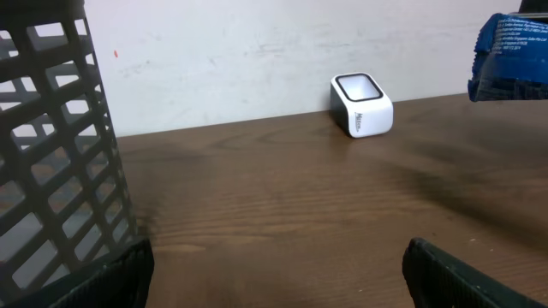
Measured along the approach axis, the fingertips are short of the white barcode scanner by 40 cm.
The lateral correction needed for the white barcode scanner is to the right.
